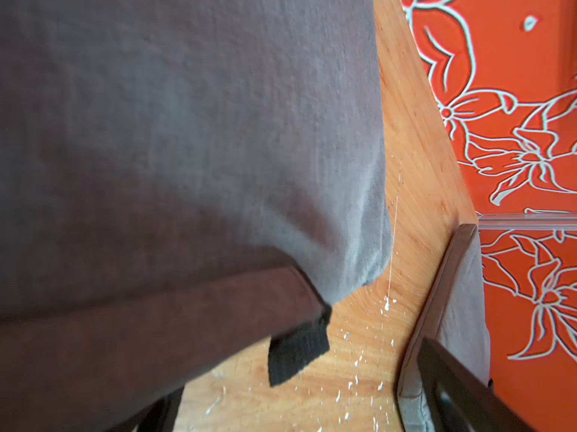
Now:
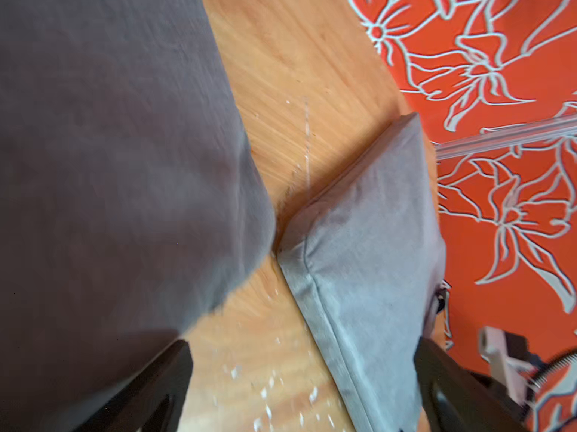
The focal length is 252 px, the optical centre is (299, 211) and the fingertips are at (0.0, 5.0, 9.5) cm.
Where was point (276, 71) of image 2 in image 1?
[389, 134]
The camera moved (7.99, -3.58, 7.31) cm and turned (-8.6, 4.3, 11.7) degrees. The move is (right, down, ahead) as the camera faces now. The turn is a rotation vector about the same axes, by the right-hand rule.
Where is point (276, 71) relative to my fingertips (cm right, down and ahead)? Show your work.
Same point in image 1: (389, 134)
Lens distortion: small
Corrected for the turn = (389, 134) rotated by (8.6, -4.3, -11.7) degrees = (351, 77)
Disparity in x = 351 - 276 = 75 px
Pixels from centre = 351 - 299 = 52 px
Depth = (focal length * move right - pixels from centre * move ahead) / disparity = (252 * 7.99 - 52 * 7.31) / 75 = (2013.48 - 380.12) / 75 = 1633.36 / 75 = 21.8 cm
Right of the camera ≈ -2.0 cm
Down from the camera ≈ -11.4 cm
From the fingertips = (right, down, depth) - fingertips = (-2.0, -11.4, 21.8) - (0.0, 5.0, 9.5) = (-2.0, -16.4, 12.3) cm
If I closed now, would that point be between the fingertips? no
